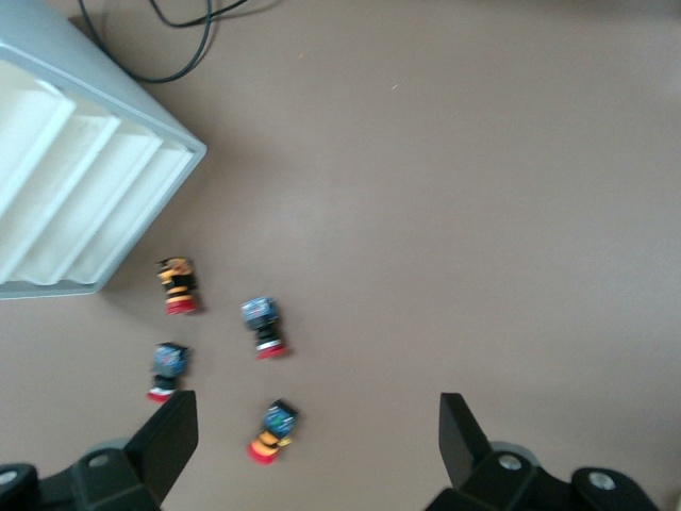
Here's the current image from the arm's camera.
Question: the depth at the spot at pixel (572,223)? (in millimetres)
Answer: About 471 mm from the camera.

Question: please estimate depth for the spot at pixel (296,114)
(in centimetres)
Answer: Its depth is about 55.7 cm.

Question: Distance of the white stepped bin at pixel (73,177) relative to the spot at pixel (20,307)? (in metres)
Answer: About 0.356 m, straight-line.

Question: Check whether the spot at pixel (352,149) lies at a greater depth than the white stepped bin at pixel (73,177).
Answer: yep

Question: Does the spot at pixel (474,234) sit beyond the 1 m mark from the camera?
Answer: nope

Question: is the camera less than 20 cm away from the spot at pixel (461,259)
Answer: nope

